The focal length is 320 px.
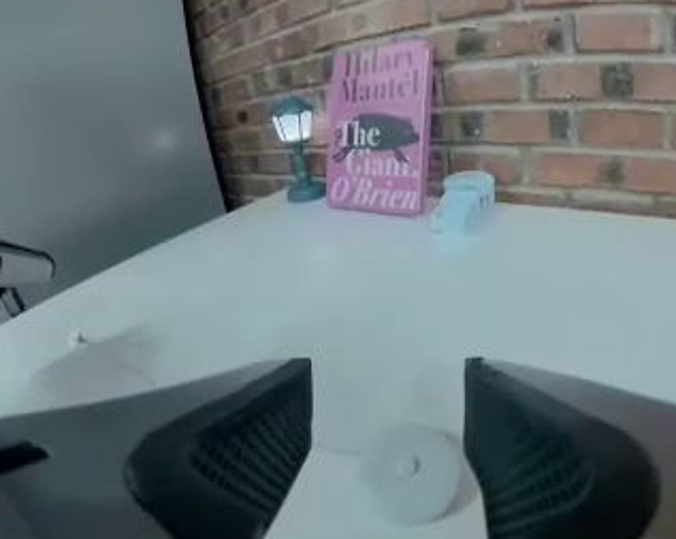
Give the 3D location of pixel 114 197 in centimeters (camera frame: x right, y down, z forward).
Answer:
(-45.1, -12.7, 58.1)

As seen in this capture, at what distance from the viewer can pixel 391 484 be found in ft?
0.505

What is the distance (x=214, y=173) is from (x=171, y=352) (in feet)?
1.871

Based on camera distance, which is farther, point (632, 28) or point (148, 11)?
point (148, 11)

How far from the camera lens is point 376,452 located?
17.1 cm

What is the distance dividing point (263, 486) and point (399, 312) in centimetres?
20.4

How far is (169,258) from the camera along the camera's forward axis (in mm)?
451

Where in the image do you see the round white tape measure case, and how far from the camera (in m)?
(410, 474), 0.157 m

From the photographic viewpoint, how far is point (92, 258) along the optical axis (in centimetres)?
58.2

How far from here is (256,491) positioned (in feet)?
0.252

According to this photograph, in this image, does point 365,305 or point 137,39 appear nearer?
point 365,305

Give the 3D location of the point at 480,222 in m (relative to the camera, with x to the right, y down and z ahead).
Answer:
(0.177, -0.055, 0.373)

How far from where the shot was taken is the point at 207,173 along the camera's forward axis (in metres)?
0.725

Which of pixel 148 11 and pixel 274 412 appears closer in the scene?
pixel 274 412

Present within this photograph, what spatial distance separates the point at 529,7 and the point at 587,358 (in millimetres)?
390

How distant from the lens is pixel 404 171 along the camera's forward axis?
1.323 ft

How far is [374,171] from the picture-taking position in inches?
17.03

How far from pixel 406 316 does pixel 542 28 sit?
37.1 cm
